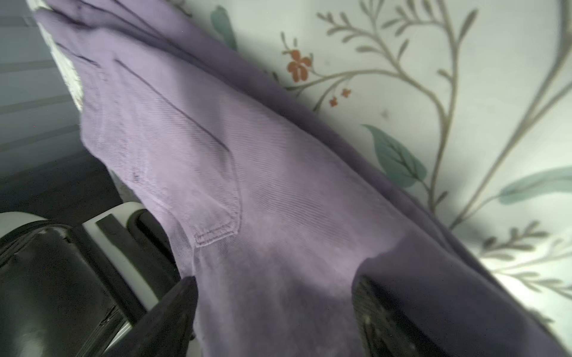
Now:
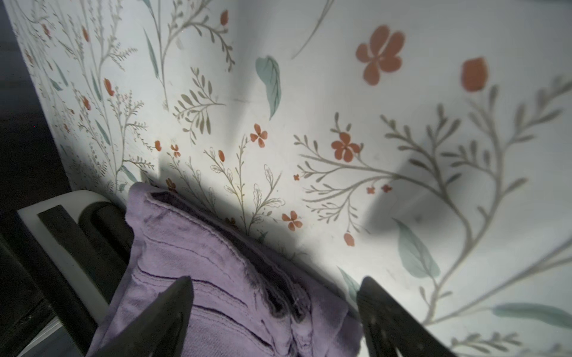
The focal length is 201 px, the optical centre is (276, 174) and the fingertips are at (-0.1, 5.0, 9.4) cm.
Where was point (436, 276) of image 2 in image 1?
[425, 177]
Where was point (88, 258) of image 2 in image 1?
[134, 254]
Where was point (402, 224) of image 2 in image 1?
[373, 127]
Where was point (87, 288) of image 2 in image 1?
[136, 279]
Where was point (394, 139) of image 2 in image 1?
[336, 33]
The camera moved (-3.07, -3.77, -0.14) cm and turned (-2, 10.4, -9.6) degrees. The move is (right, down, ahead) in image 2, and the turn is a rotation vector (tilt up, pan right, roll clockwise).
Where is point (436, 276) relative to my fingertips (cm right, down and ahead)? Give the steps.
Match in image 1: (425, 177)
Lens distortion: small
Without the rotation = (425, 177) rotated by (2, -10.4, 9.6) degrees = (373, 189)
Shift in y = 189 - 276 = -87 px
Pixels from centre = 189 - 174 = 15 px
Depth = (focal length · move down - pixels from centre · move ahead) / shift = (201 · (-3.77) - 15 · (-0.14)) / (-87) = (-757.77 - (-2.1)) / (-87) = -755.67 / (-87) = 8.7 cm
Right of the camera ≈ 7.0 cm
Down from the camera ≈ 4.2 cm
Offset = (right, down, depth) - fingertips = (7.0, 4.2, 8.7) - (-0.1, 5.0, 9.4) = (7.1, -0.8, -0.7) cm
Between the fingers? no
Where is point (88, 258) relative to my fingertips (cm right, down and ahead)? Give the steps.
Match in image 1: (134, 254)
Lens distortion: small
Without the rotation = (134, 254) rotated by (2, -10.4, 9.6) degrees = (59, 227)
Shift in y = 227 - 258 = -31 px
Pixels from centre = 227 - 174 = 53 px
Depth = (focal length · move down - pixels from centre · move ahead) / shift = (201 · (-3.77) - 53 · (-0.14)) / (-31) = (-757.77 - (-7.42)) / (-31) = -750.35 / (-31) = 24.2 cm
Right of the camera ≈ -22.6 cm
Down from the camera ≈ 9.6 cm
Offset = (right, down, depth) - fingertips = (-22.6, 9.6, 24.2) - (-0.1, 5.0, 9.4) = (-22.5, 4.6, 14.8) cm
Between the fingers? no
